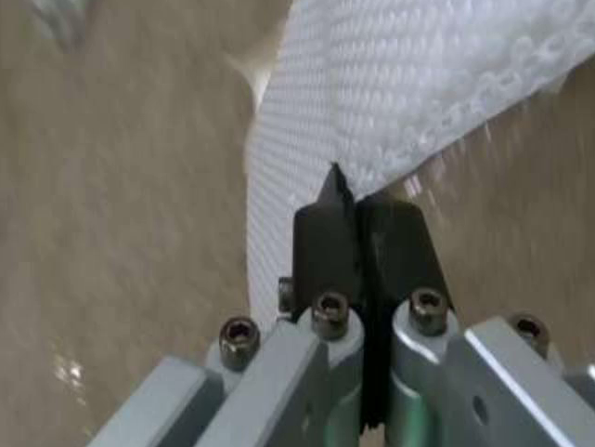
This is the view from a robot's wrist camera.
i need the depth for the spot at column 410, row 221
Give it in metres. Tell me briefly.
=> Approximately 0.120 meters.
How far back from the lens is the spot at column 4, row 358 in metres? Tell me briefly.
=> It's roughly 0.546 meters from the lens.
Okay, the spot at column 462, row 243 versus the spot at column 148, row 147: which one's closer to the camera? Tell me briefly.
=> The spot at column 462, row 243, I think.
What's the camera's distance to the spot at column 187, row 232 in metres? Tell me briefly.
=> It's 0.353 meters away.
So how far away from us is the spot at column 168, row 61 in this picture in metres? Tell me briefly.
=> The spot at column 168, row 61 sits about 0.398 meters away.
